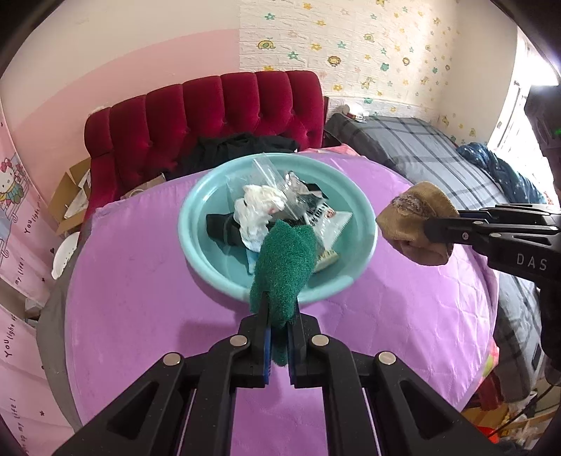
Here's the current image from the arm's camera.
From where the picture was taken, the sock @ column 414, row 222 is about 14.0 cm away.
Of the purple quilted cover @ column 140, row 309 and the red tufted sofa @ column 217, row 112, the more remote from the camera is the red tufted sofa.
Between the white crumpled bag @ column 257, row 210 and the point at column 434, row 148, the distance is 159.3 cm.
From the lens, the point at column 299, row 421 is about 20.4 cm away.
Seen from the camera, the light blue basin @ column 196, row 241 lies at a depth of 26.4 cm.
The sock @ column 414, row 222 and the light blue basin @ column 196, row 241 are 24.2 cm apart.
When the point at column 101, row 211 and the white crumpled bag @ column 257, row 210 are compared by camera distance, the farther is the point at column 101, row 211.
